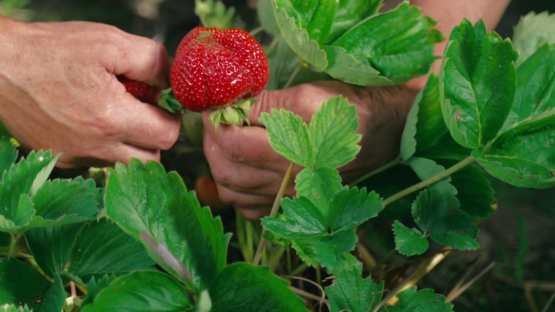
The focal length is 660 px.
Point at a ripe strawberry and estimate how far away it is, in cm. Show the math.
Pixel: (218, 72)
Endpoints: (172, 65), (267, 80)
Apparent span = √((267 - 172)² + (80 - 65)²) = 96 px
Physical span ≈ 5.7 cm
Distance from the camera = focal length × physical span / apparent span = 660 × 5.7 / 96 = 39.2 cm
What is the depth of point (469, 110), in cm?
35.5
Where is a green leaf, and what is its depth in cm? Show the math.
Pixel: (167, 217)
Endpoints: (109, 170), (222, 268)
Apparent span = √((222 - 109)² + (268 - 170)²) = 150 px
Physical span ≈ 7.4 cm
Distance from the camera = focal length × physical span / apparent span = 660 × 7.4 / 150 = 32.6 cm
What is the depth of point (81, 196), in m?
0.354
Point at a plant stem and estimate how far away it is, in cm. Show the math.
Pixel: (273, 212)
Endpoints: (253, 264), (292, 163)
Apparent span = √((292 - 253)² + (264 - 163)²) = 108 px
Physical span ≈ 6.0 cm
Distance from the camera = focal length × physical span / apparent span = 660 × 6.0 / 108 = 36.7 cm
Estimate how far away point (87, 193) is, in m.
0.354
